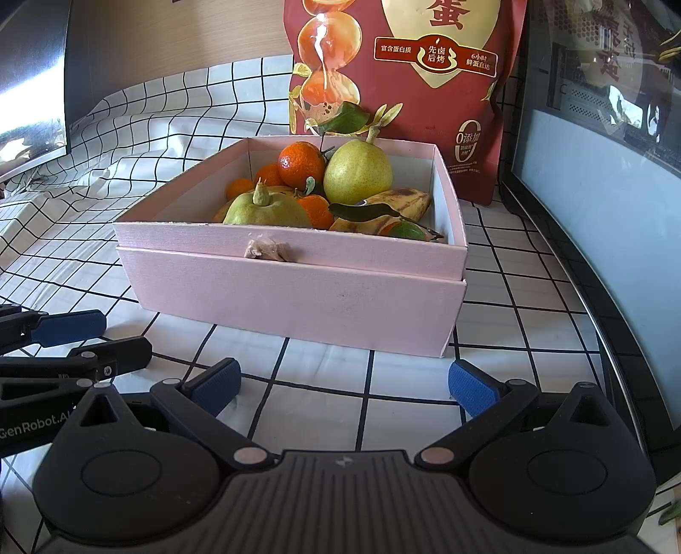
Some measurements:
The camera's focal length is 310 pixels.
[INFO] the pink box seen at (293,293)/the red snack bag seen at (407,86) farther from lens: The red snack bag
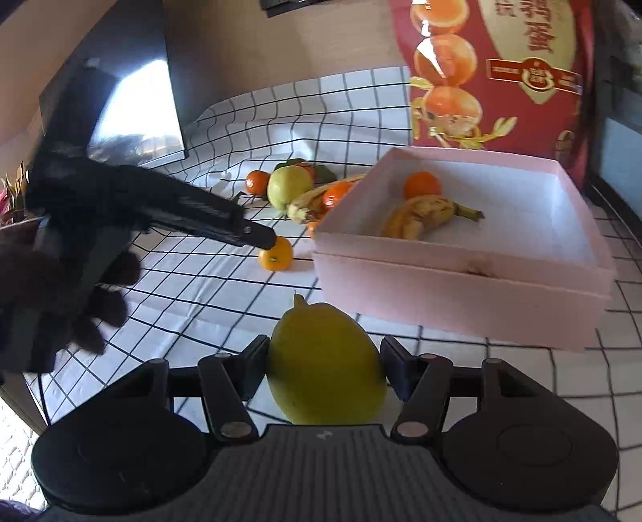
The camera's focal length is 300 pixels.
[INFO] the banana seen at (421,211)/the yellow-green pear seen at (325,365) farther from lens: The banana
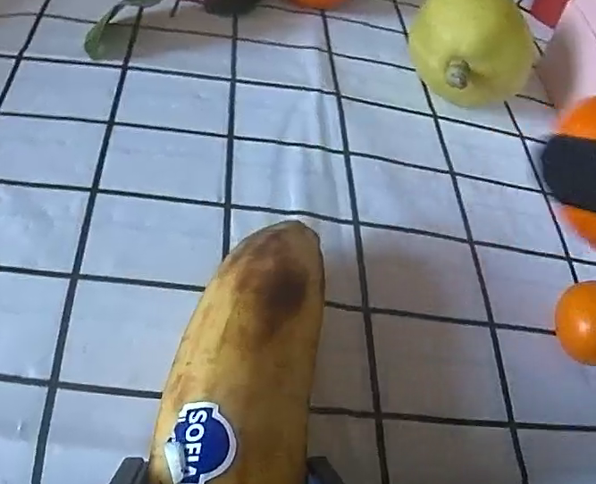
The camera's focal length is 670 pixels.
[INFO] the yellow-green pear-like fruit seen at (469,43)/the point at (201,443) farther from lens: The yellow-green pear-like fruit seen at (469,43)
